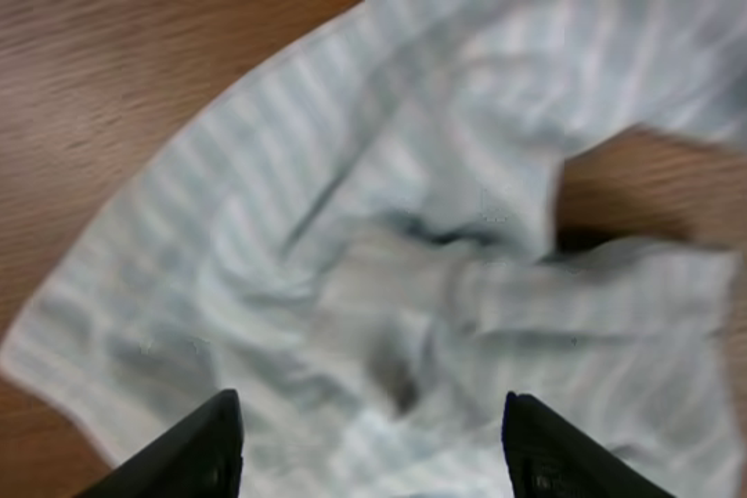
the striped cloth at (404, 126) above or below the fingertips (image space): Above
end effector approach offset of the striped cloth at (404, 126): 58 mm
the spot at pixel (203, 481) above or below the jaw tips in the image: Below
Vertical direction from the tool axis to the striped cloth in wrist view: Up
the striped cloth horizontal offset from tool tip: 6 mm to the right
